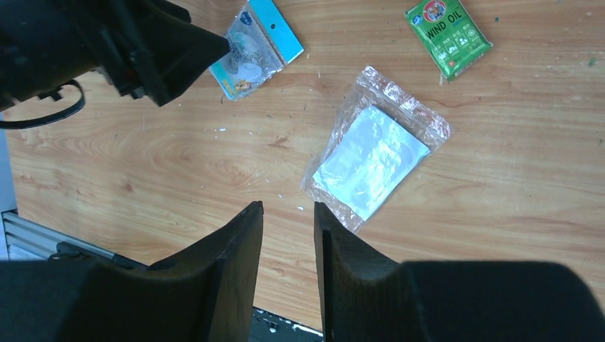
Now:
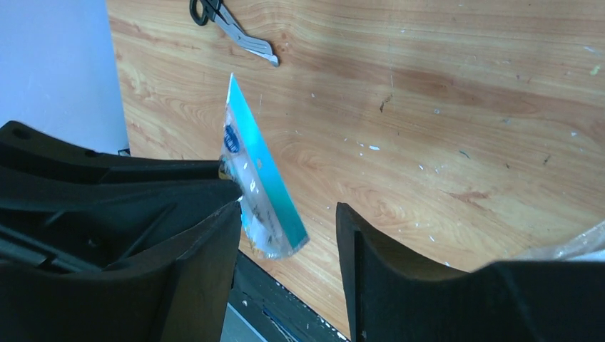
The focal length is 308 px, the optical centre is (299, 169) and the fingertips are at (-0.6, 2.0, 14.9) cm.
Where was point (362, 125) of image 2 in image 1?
[213, 116]
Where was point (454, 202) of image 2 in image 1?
[272, 149]
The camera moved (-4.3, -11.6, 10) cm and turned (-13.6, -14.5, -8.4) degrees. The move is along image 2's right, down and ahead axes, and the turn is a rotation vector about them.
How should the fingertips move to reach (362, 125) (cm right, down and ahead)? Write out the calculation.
In image 1: (213, 116)
Lens distortion: small
With the camera's turn undone = (213, 116) rotated by (13.6, 14.5, 8.4) degrees = (304, 32)
Parallax in y = 32 - 125 = -93 px
Pixels from centre = 32 - 169 = -137 px
Depth = (focal length × move down - pixels from centre × move ahead) / parallax = (308 × (-11.6) - (-137) × 10) / (-93) = (-3572.8 - (-1370)) / (-93) = -2202.8 / (-93) = 23.7 cm
Right of the camera = (x - centre x) × depth / focal length = (362 - 299) × 23.7 / 308 = 4.8 cm
Down from the camera = (y - centre y) × depth / focal length = (125 - 169) × 23.7 / 308 = -3.4 cm
Offset = (right, down, depth) - fingertips = (4.8, -3.4, 23.7) - (-0.6, 2.0, 14.9) = (5.4, -5.4, 8.8) cm
Is that point where the fingertips would close? no
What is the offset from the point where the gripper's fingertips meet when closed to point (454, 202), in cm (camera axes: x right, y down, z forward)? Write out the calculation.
In image 1: (272, 149)
Lens distortion: small
With the camera's turn undone = (272, 149) rotated by (13.6, 14.5, 8.4) degrees = (360, 74)
Parallax in y = 74 - 202 = -128 px
Pixels from centre = 74 - 169 = -95 px
Depth = (focal length × move down - pixels from centre × move ahead) / parallax = (308 × (-11.6) - (-95) × 10) / (-128) = (-3572.8 - (-950)) / (-128) = -2622.8 / (-128) = 20.5 cm
Right of the camera = (x - centre x) × depth / focal length = (454 - 299) × 20.5 / 308 = 10.3 cm
Down from the camera = (y - centre y) × depth / focal length = (202 - 169) × 20.5 / 308 = 2.2 cm
Offset = (right, down, depth) - fingertips = (10.3, 2.2, 20.5) - (-0.6, 2.0, 14.9) = (10.9, 0.2, 5.6) cm
Is that point where the fingertips would close? no
